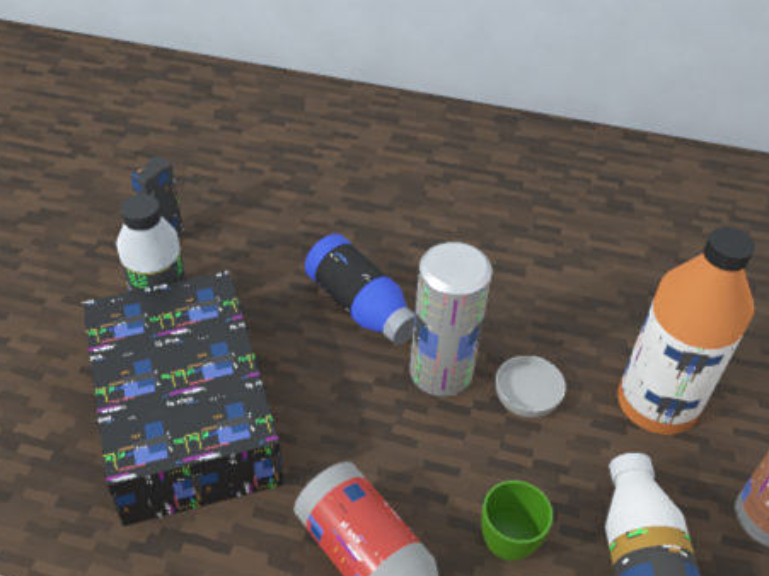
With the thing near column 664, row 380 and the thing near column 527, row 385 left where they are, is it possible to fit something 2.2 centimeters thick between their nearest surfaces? Yep.
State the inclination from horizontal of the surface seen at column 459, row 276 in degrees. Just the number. 1
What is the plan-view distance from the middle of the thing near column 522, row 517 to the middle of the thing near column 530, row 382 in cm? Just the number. 13.4
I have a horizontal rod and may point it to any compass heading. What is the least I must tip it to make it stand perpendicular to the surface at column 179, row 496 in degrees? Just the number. 0
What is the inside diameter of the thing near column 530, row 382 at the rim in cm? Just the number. 5.4
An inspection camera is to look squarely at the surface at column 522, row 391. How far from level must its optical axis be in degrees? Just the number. 90
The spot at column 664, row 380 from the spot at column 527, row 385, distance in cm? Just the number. 11.4
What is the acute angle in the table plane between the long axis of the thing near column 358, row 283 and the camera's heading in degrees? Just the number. 42
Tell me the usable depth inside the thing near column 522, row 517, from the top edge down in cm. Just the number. 3.4
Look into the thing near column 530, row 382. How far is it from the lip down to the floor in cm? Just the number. 1.0
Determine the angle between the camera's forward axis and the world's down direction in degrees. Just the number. 43
